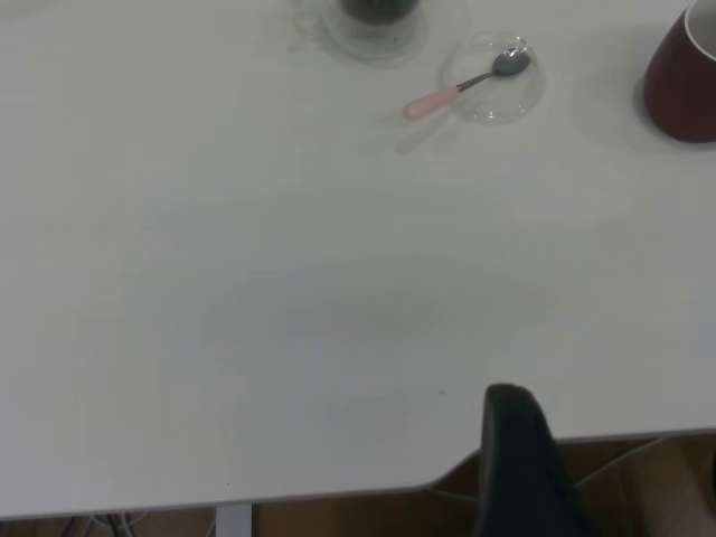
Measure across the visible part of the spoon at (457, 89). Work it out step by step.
Actual size ≈ 11.8 cm
Opposite edges: (406, 115), (527, 55)
Size in pixels = √((527 - 406)² + (115 - 55)²) = 135 px
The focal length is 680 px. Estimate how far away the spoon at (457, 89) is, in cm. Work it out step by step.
Depth = focal length × actual size / size in pixels = 680 × 11.8 / 135 = 59.4 cm
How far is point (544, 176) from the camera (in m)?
0.545
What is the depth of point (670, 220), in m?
0.525
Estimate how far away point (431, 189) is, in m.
0.543
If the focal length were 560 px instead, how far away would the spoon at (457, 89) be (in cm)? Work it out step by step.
Depth = focal length × actual size / size in pixels = 560 × 11.8 / 135 = 48.9 cm
